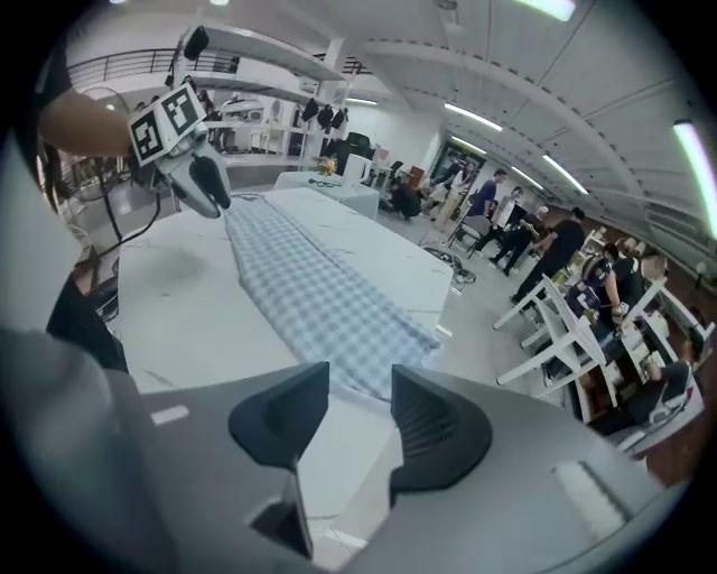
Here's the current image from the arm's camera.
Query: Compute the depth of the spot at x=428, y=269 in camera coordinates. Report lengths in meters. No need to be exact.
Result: 0.5 meters.
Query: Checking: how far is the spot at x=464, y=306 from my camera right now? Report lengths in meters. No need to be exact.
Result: 1.7 meters.
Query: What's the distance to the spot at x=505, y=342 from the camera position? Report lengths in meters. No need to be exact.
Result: 1.5 meters.
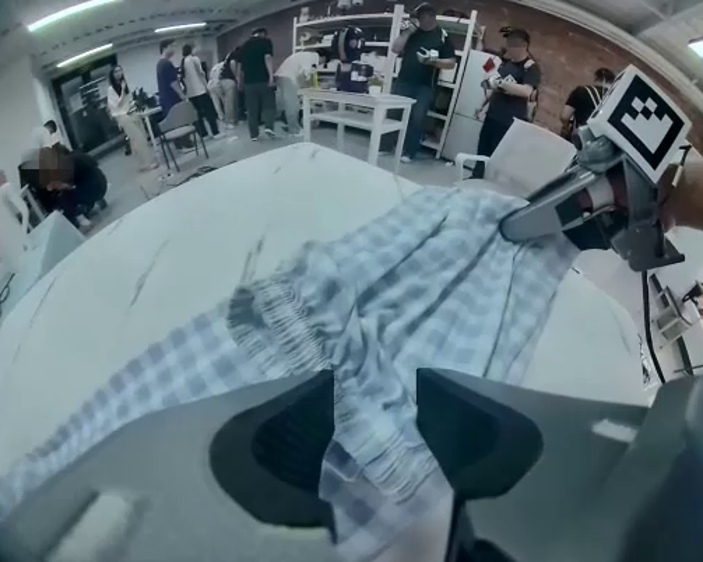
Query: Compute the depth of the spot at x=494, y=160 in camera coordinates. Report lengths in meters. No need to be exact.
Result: 1.1 meters.
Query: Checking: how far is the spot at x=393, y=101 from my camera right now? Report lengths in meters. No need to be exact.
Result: 1.2 meters.
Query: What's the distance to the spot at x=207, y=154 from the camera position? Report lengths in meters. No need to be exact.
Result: 2.3 meters.
